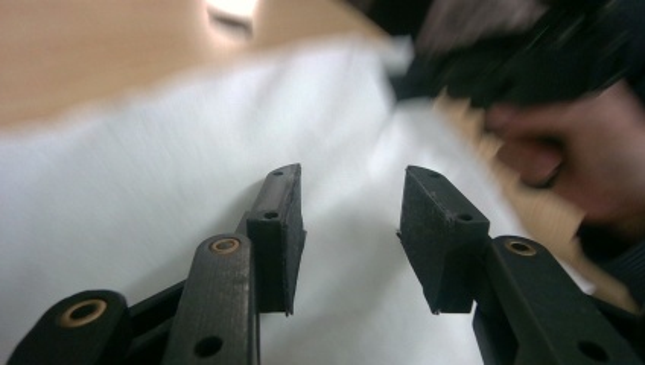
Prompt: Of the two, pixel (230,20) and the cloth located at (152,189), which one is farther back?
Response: Pixel (230,20) sits farther back.

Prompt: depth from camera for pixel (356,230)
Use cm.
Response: 23.0 cm.

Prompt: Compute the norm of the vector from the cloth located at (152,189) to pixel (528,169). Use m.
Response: Somewhere around 0.245 m.

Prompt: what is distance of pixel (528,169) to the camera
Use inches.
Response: 9.0 in, roughly.

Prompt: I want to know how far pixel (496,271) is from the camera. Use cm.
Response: 6.7 cm.

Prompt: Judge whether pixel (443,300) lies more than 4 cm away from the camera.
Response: yep

